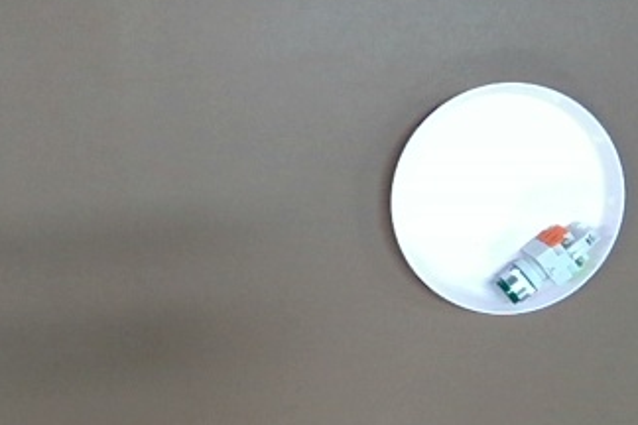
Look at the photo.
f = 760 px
breadth of the white plate at (x=512, y=160) ... 183 millimeters
